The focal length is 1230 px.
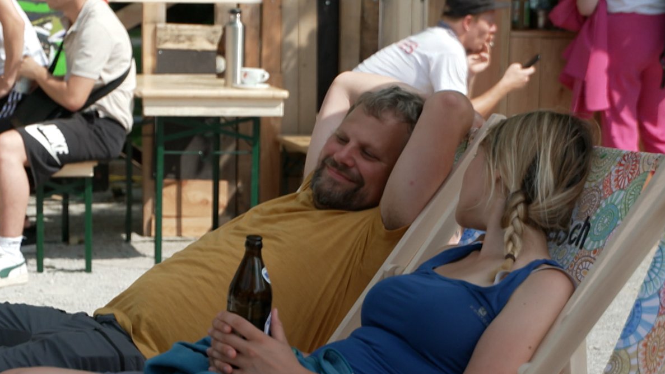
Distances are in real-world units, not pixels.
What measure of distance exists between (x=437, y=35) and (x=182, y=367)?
12.0 ft

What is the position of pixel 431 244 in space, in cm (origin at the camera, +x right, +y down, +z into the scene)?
(23, 14, 287)

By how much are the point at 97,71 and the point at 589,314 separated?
411 centimetres

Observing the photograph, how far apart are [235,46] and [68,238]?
4.88 ft

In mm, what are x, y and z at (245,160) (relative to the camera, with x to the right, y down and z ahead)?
(-518, -157, 7257)

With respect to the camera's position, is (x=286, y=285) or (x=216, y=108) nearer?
(x=286, y=285)

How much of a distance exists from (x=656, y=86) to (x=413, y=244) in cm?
425

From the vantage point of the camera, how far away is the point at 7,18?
593 cm

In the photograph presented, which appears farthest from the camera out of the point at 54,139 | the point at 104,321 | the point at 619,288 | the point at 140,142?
the point at 140,142

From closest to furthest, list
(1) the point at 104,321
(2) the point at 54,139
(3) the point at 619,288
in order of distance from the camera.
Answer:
(3) the point at 619,288 < (1) the point at 104,321 < (2) the point at 54,139

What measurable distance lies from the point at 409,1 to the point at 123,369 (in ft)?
15.7

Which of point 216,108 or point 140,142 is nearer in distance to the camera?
point 216,108

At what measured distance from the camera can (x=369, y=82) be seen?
4.31 metres

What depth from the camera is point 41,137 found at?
5.79m

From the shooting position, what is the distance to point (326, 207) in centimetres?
310

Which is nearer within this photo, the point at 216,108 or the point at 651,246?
the point at 651,246

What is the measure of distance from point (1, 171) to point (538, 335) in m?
4.02

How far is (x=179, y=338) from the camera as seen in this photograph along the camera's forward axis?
278 cm

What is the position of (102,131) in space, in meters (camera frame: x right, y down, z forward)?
(-1.13, -0.27, 6.00)

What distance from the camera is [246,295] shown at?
2581 millimetres

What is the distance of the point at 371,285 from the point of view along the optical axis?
290cm

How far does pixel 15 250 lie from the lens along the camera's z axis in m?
5.73

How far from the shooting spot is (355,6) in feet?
23.6
